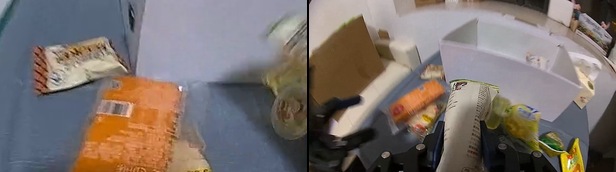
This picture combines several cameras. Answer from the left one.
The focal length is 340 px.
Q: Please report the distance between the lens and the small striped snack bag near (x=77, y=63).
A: 27.4 centimetres
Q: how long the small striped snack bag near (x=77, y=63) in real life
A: 7.6 centimetres
